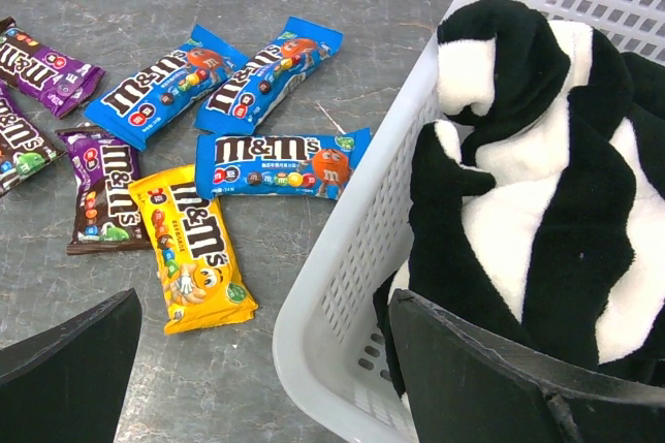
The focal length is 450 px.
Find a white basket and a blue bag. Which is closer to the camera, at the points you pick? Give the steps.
White basket: at (326, 397), depth ≈ 19.5 cm
Blue bag: at (239, 105), depth ≈ 35.1 cm
Compare the depths: 19.5 < 35.1
Answer: white basket
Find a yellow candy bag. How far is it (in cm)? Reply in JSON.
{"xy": [208, 298], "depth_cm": 29.8}
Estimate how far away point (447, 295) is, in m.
0.214
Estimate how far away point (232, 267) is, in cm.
31.4
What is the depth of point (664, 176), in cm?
24.3
